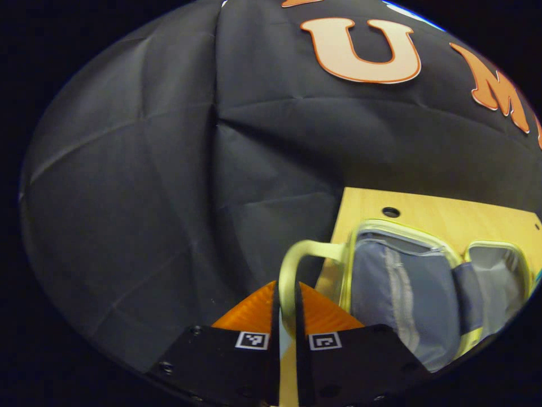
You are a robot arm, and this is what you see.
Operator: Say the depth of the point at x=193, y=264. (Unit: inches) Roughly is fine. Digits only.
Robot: 18
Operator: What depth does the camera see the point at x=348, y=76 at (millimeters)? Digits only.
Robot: 344
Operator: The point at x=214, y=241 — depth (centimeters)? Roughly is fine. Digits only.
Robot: 54
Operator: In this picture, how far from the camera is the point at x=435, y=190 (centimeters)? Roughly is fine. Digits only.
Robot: 43
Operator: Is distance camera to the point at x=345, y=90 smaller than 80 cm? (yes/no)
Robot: Yes
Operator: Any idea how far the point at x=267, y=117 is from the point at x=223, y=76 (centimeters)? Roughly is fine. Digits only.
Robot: 25
